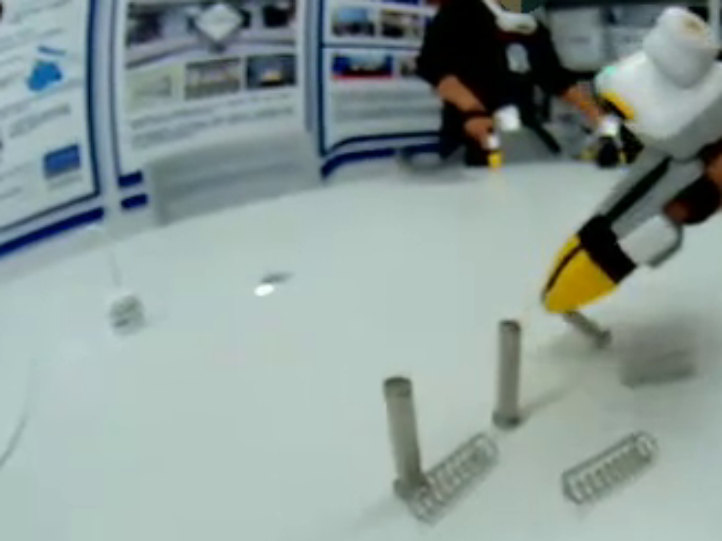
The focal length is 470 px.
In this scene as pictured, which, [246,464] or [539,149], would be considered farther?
[539,149]

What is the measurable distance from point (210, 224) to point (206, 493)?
753 millimetres

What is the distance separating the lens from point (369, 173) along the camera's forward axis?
2.55 m

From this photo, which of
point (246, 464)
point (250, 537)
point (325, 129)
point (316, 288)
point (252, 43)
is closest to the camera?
point (250, 537)

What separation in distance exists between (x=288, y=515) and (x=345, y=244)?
44.7 centimetres

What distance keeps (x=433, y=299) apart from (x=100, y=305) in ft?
1.36

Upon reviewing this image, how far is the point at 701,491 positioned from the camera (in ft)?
0.51

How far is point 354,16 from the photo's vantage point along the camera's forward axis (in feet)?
7.33

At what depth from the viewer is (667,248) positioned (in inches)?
8.68

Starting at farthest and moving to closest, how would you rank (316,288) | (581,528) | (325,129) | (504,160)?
(325,129)
(504,160)
(316,288)
(581,528)

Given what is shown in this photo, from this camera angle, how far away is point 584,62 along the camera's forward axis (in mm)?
2374

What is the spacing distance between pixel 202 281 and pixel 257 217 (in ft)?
1.17

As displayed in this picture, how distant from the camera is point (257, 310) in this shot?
1.421 feet

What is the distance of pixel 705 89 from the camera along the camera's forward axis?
18.7 cm

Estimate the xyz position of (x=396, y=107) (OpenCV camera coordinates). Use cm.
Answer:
(15.3, -91.3, 252.0)

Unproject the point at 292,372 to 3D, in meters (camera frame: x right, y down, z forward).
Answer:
(-0.049, 0.067, 0.317)

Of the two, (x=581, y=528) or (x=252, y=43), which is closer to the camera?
(x=581, y=528)

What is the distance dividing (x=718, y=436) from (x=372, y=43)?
252.1cm

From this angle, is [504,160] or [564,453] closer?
[564,453]

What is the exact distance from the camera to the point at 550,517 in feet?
0.54

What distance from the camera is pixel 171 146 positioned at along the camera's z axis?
1.98 meters

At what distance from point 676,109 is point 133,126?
6.993 ft

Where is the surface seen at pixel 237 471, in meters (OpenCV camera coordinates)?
(-0.070, 0.100, 0.226)
